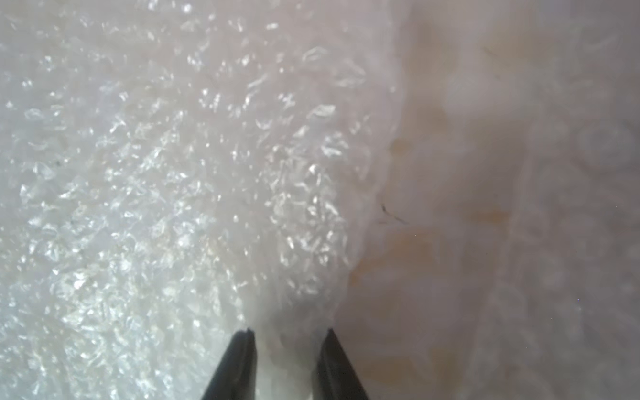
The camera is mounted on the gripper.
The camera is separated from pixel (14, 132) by 0.114 m.
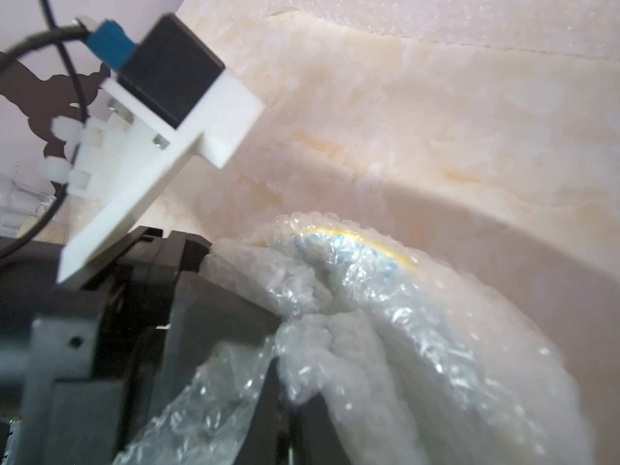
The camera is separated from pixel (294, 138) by 0.213 m.
